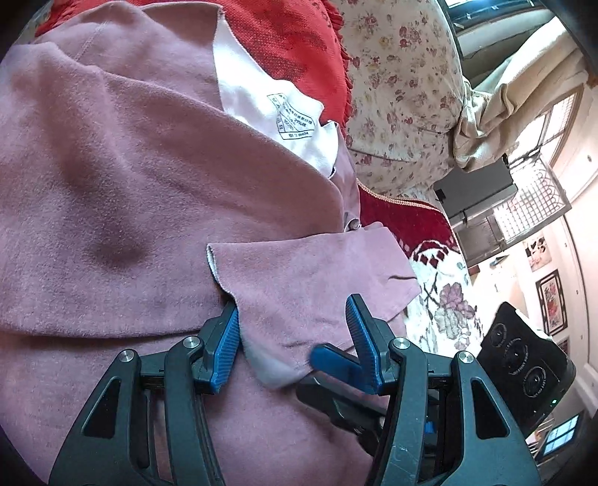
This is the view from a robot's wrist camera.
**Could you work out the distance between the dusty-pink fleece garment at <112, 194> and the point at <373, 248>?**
approx 26.6cm

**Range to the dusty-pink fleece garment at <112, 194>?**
7.3cm, roughly.

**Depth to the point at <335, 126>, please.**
I'd estimate 20.4cm.

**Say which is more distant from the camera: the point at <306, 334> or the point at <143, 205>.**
It's the point at <306, 334>.

